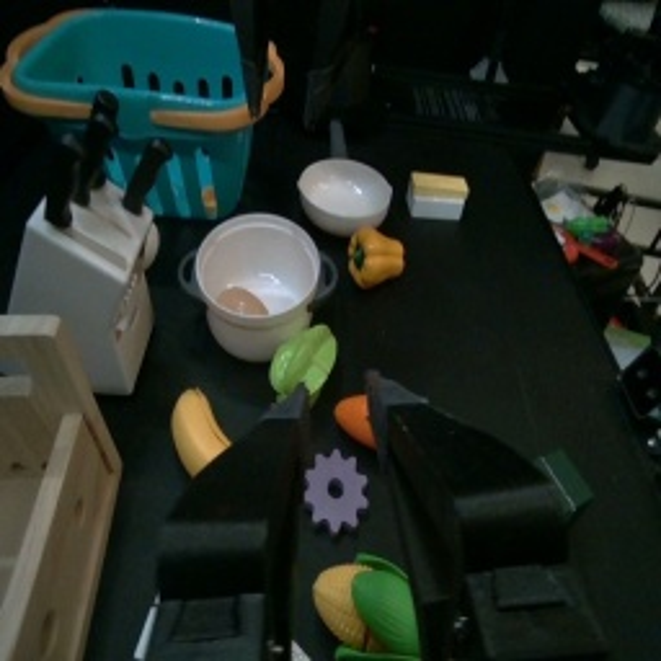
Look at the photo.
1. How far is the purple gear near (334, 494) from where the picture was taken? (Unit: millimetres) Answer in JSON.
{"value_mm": 324}
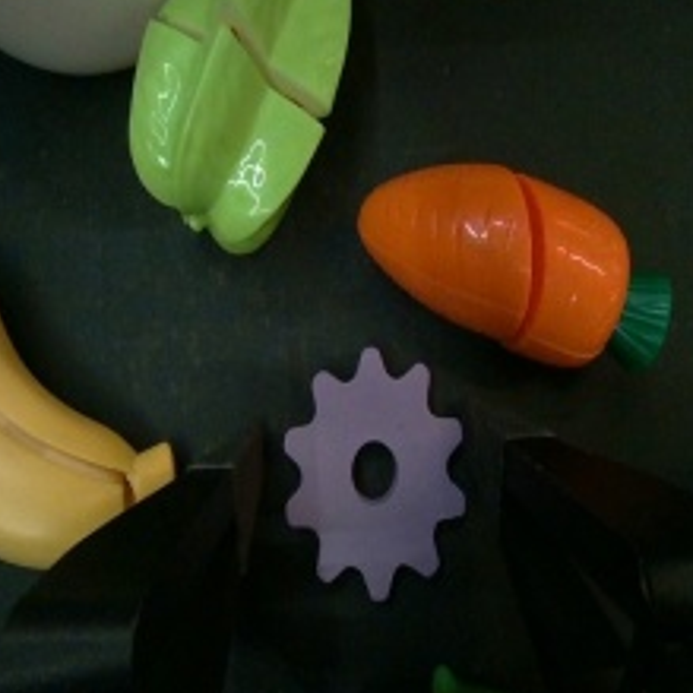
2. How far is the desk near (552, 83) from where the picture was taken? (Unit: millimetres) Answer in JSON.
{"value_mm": 157}
